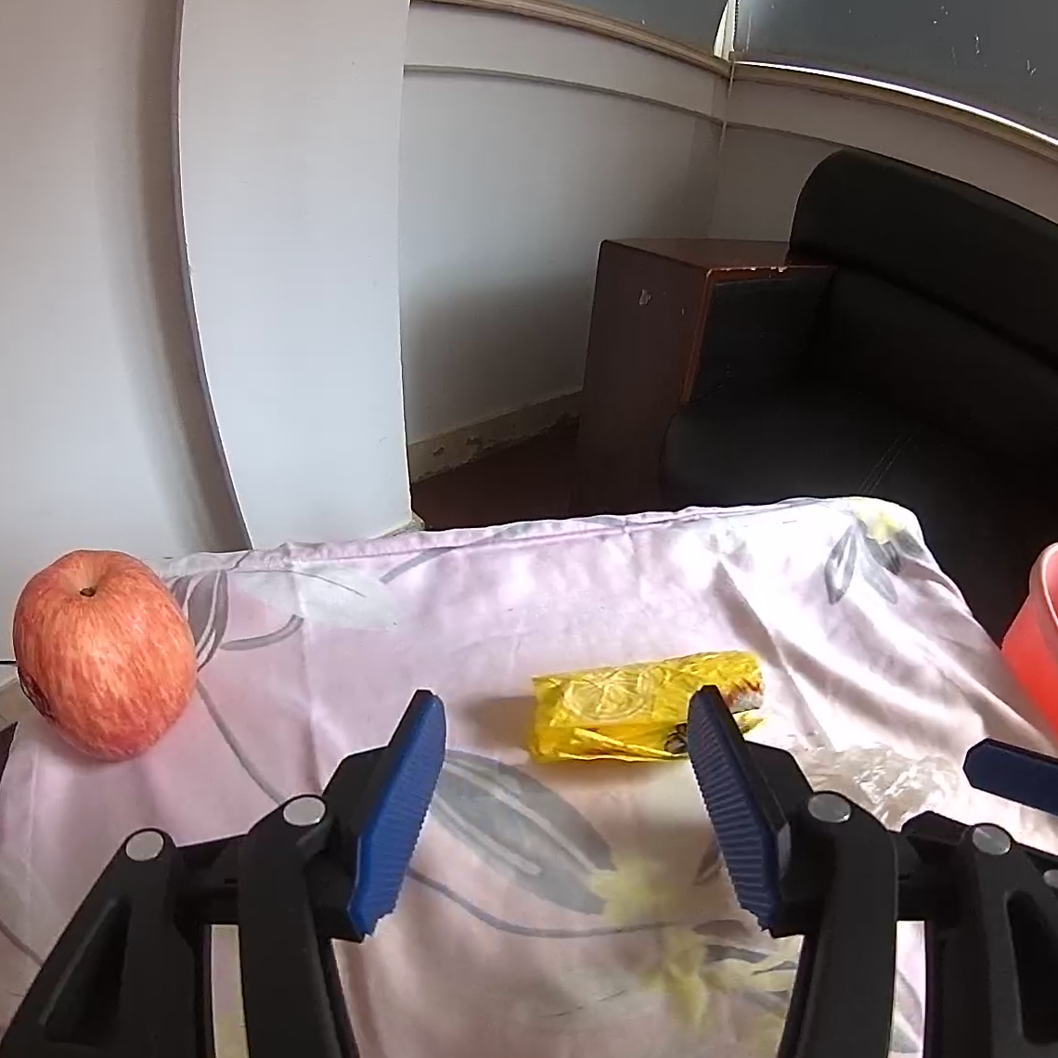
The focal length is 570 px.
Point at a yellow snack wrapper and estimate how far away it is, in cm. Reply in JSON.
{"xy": [628, 713], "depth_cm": 20.5}
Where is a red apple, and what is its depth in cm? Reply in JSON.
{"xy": [102, 641], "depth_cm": 15.1}
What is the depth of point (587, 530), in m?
0.288
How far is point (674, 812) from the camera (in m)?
0.197
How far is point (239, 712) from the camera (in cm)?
20.3
